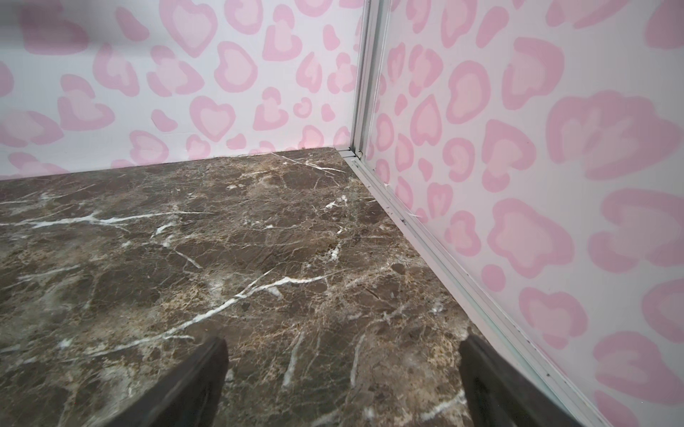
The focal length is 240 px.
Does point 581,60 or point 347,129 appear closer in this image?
point 581,60

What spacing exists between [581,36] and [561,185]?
0.407 feet

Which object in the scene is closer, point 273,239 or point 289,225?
point 273,239

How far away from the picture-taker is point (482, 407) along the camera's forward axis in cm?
8.1

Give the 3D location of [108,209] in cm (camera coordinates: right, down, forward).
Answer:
(-30.6, -0.6, 31.8)

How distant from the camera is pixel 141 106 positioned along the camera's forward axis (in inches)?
15.53

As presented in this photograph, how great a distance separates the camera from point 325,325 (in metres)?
0.227

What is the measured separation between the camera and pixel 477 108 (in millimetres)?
309

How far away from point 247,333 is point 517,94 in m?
0.361

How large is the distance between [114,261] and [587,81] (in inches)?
19.32

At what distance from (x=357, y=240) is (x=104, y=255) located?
0.288 metres

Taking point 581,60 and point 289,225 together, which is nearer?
point 581,60

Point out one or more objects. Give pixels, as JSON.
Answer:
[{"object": "aluminium rail", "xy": [425, 237]}]

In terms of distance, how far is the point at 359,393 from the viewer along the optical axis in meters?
0.189

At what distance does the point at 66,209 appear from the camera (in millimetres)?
311

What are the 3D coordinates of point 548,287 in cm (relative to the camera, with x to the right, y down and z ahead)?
(23.2, 7.6, 26.5)

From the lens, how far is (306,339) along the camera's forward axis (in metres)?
0.216

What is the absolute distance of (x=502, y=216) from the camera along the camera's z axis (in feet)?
0.987
